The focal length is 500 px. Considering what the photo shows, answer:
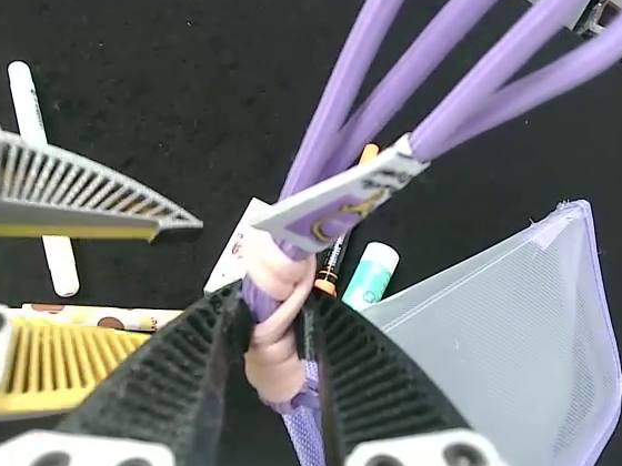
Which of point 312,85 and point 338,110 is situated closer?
point 338,110

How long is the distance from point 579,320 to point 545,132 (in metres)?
0.126

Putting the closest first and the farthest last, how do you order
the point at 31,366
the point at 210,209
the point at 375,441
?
the point at 375,441, the point at 31,366, the point at 210,209

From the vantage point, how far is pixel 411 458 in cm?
7.5

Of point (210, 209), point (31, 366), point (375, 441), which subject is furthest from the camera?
point (210, 209)

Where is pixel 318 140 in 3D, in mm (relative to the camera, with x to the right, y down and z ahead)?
(1, -19, 101)

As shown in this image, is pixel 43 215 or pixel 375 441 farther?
pixel 43 215

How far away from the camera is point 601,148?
348mm

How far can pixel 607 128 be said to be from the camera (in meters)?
0.354

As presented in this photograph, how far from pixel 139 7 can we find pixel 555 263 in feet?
1.005

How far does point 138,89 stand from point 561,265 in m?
0.278

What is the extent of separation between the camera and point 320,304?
0.117 metres

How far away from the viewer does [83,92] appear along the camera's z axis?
11.46 inches

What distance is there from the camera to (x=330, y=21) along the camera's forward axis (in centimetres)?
34.1

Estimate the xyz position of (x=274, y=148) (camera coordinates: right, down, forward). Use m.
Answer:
(-0.022, -0.052, 0.303)

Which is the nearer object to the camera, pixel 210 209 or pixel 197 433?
pixel 197 433

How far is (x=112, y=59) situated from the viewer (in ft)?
0.987

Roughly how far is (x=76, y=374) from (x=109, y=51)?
0.238m

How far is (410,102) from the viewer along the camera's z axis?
332 millimetres

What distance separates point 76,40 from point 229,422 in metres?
0.238

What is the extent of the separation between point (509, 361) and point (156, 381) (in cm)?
24.7

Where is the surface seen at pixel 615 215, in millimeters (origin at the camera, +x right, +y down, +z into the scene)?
(198, -11, 332)

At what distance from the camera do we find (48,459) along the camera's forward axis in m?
0.072
